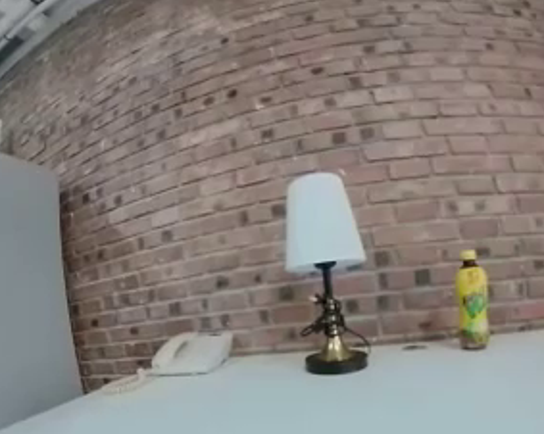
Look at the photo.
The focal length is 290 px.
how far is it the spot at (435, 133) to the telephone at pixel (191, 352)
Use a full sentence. The spot at (435, 133) and the telephone at pixel (191, 352) sit about 90 centimeters from each other.
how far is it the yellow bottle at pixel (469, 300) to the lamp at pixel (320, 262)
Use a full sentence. The yellow bottle at pixel (469, 300) and the lamp at pixel (320, 262) sit about 33 centimeters from each other.
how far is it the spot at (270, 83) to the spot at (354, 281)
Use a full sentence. The spot at (270, 83) and the spot at (354, 281) sit about 66 centimeters from each other.
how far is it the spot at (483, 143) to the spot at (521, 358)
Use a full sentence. The spot at (483, 143) and the spot at (521, 358) sit about 61 centimeters from each other.
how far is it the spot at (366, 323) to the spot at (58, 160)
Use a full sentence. The spot at (366, 323) and the spot at (58, 160) sit about 134 centimeters from each other.
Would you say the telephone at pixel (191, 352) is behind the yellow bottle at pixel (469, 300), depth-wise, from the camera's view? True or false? true
